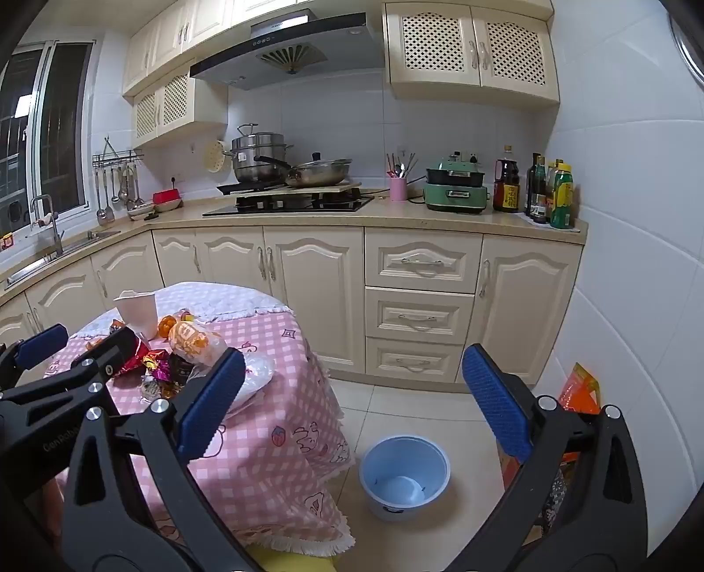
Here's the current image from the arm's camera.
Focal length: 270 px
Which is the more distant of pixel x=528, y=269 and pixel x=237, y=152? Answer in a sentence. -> Ranking pixel x=528, y=269 and pixel x=237, y=152 by depth, the farther comes out as pixel x=237, y=152.
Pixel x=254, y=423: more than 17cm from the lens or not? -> Yes
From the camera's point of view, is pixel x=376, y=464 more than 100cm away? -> No
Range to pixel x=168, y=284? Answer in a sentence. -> Pixel x=168, y=284 has a depth from the camera of 131.6cm.
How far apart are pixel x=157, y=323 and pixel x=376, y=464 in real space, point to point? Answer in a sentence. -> distance from pixel x=157, y=323 to pixel x=376, y=464 is roughly 71.3cm
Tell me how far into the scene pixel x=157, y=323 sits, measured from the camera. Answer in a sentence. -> Pixel x=157, y=323 sits 40.2cm from the camera.
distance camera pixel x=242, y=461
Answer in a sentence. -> In camera coordinates, pixel x=242, y=461 has a depth of 21.0cm.
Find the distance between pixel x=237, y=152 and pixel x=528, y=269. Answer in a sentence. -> In the real scene, pixel x=237, y=152 and pixel x=528, y=269 are separated by 135.1cm, point to point.
